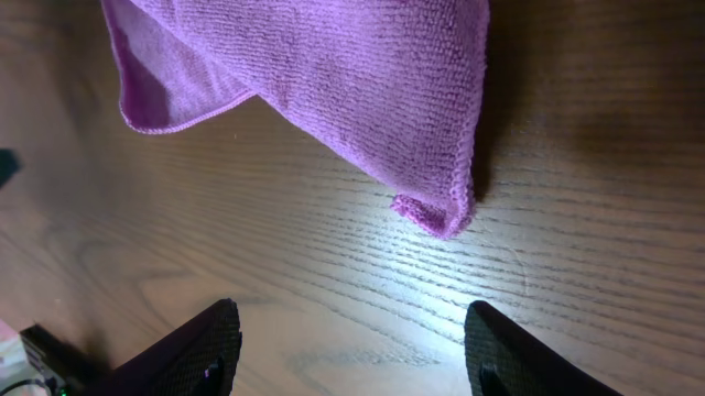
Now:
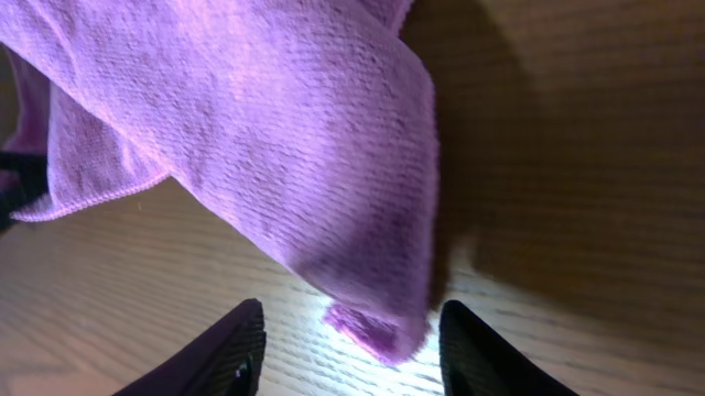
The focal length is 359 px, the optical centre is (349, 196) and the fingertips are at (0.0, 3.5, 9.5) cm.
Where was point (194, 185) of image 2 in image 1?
[281, 104]
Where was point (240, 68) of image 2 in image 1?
[320, 3]
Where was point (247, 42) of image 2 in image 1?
out of view
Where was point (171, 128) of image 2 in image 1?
[260, 56]
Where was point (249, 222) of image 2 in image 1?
[328, 133]
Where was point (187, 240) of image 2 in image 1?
[278, 161]
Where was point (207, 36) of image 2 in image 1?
out of view
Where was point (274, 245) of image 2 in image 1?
[349, 151]
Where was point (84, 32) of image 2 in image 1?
out of view
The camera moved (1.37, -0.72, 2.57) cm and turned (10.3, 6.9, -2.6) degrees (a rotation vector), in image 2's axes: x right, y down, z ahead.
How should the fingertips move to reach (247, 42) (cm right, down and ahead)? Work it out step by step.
In image 1: out of view, so can't triangulate
Depth ≈ 11.3 cm
Right of the camera = (x - centre x) × depth / focal length = (247 - 349) × 11.3 / 359 = -3.2 cm
Down from the camera = (y - centre y) × depth / focal length = (42 - 196) × 11.3 / 359 = -4.8 cm
From the fingertips = (right, down, depth) - fingertips = (-3.2, -4.8, 11.3) - (0.0, 3.5, 9.5) = (-3.2, -8.3, 1.8) cm
Would closing now pinch that exact spot? no
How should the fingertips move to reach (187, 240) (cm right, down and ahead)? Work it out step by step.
In image 1: (278, 161)
Lens distortion: small
With the camera's turn undone = (278, 161) rotated by (-10.3, -6.9, 2.6) degrees = (232, 221)
Disparity in x = 232 - 187 = 45 px
Pixels from centre = 232 - 349 = -117 px
Depth = (focal length × move right - pixels from centre × move ahead) / disparity = (359 × 1.37 - (-117) × 2.57) / 45 = (491.83 - (-300.69)) / 45 = 792.52 / 45 = 17.6 cm
Right of the camera = (x - centre x) × depth / focal length = (187 - 349) × 17.6 / 359 = -7.9 cm
Down from the camera = (y - centre y) × depth / focal length = (240 - 196) × 17.6 / 359 = 2.2 cm
From the fingertips = (right, down, depth) - fingertips = (-7.9, 2.2, 17.6) - (0.0, 3.5, 9.5) = (-7.9, -1.3, 8.1) cm
Would closing now pinch that exact spot? no
